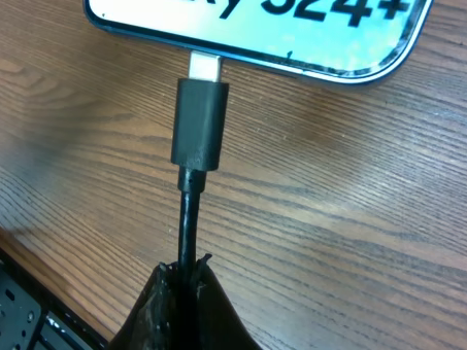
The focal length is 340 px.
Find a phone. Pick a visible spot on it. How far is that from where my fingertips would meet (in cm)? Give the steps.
Where the fingertips would meet: pixel (192, 286), depth ≈ 9.5 cm
Phone: pixel (330, 30), depth ≈ 6.0 cm
Forward = object depth − fingertip depth = 6.0 − 9.5 = -3.5 cm
Right of the fingertips ≈ 2.5 cm
Down from the fingertips ≈ -5.9 cm
Total distance = √(forward² + right² + down²) = √((-3.5)² + 2.5² + (-5.9)²) = 7.3 cm
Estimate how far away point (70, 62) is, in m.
0.379
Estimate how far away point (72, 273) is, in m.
0.339
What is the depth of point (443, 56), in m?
0.226
